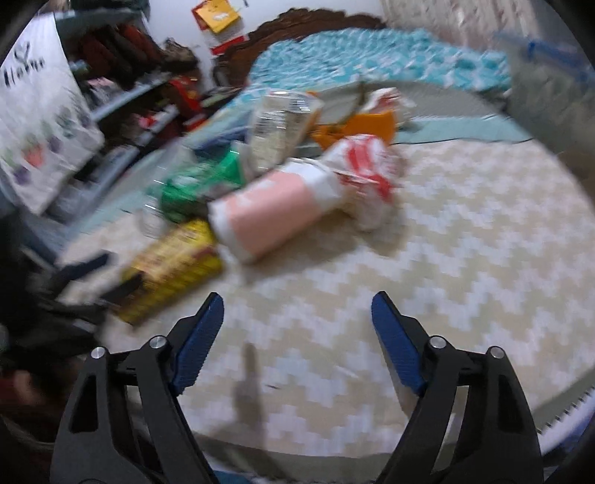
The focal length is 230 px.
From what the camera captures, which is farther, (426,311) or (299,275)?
(299,275)

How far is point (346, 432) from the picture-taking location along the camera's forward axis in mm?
85

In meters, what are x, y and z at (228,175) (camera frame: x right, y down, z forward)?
(-0.062, -0.058, 0.195)

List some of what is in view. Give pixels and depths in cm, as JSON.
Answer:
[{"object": "pink cup", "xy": [272, 212], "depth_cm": 14.0}, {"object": "yellow box", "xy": [174, 264], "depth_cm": 16.3}]

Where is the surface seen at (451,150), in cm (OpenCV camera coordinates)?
(17.3, -10.1, 20.2)

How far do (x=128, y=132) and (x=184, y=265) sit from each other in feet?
5.282

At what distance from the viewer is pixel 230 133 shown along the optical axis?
26.9 centimetres

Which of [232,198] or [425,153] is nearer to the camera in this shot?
[232,198]

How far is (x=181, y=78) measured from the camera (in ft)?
5.125

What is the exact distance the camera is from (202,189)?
0.617 feet

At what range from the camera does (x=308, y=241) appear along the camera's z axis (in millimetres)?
178

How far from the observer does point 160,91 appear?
4.961 ft

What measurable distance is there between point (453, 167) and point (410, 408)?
0.702ft

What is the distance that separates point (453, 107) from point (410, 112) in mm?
145

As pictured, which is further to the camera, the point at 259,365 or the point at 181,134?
the point at 181,134

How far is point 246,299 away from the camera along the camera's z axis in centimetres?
16.1

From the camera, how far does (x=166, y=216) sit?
20.5cm

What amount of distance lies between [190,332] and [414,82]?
0.587 metres
